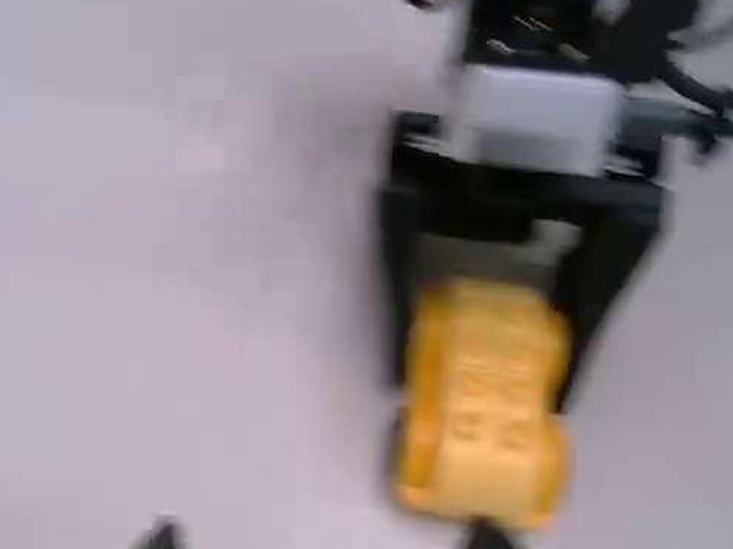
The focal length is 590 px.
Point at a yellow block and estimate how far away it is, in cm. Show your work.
Location: (482, 446)
Endpoints: (409, 393), (553, 410)
Apparent span = sqrt((553 - 409)**2 + (410 - 393)**2) = 145 px
Real span ~ 5.0 cm
Depth = focal length * real span / apparent span = 590 * 5.0 / 145 = 20.3 cm
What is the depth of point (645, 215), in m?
0.19
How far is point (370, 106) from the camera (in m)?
0.33
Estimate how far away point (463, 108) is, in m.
0.15
